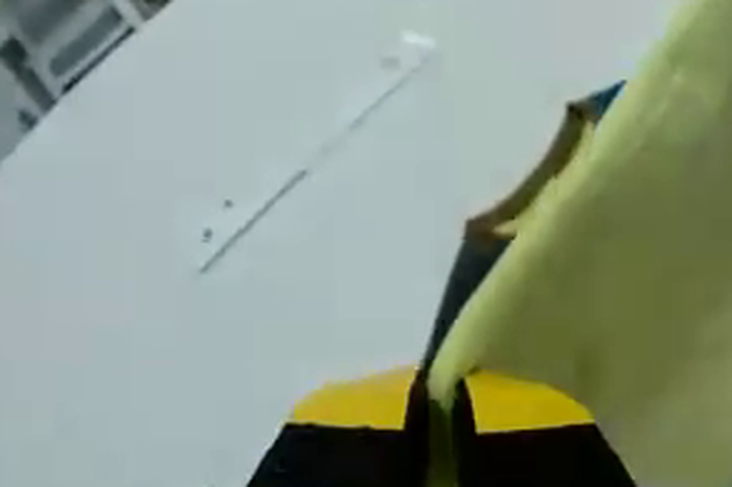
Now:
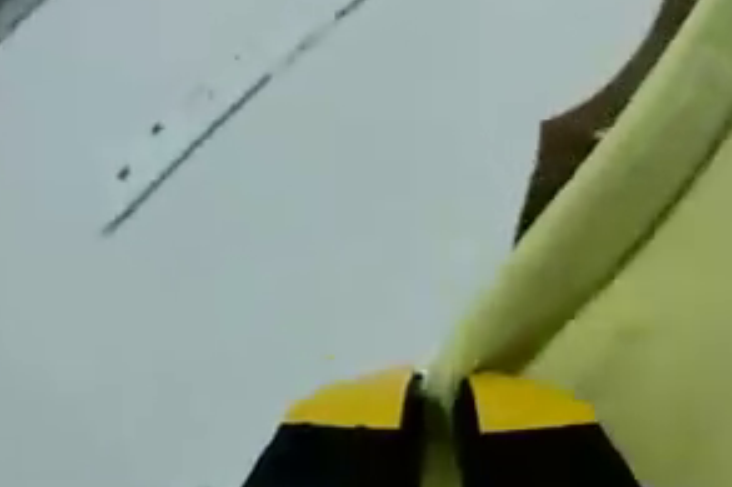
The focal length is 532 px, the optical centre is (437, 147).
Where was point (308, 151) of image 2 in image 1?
[330, 225]
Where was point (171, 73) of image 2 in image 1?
[231, 157]
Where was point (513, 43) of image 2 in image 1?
[459, 159]
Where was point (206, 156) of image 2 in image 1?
[263, 223]
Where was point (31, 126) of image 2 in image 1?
[113, 183]
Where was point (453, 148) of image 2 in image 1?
[415, 229]
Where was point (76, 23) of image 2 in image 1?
[139, 95]
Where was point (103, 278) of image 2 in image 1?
[195, 301]
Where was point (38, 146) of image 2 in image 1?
[124, 201]
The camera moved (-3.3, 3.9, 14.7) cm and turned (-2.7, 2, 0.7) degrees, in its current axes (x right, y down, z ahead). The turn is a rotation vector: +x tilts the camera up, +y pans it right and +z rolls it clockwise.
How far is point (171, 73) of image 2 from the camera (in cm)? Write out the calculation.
In image 1: (231, 157)
Lens distortion: too large to triangulate
Depth ≈ 32.1 cm
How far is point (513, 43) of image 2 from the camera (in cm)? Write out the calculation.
In image 1: (459, 159)
Lens distortion: small
With the camera's turn undone = (459, 159) rotated by (2.7, -2, -0.7) degrees = (440, 134)
Parallax in y = 134 − 43 = 91 px
Pixels from centre = 134 − 147 = -13 px
Depth = (focal length × move down − pixels from centre × move ahead) ÷ parallax = (532 × 3.9 − (-13) × 14.7) ÷ 91 = (2074.8 − (-191.1)) ÷ 91 = 2265.9 ÷ 91 = 24.9 cm
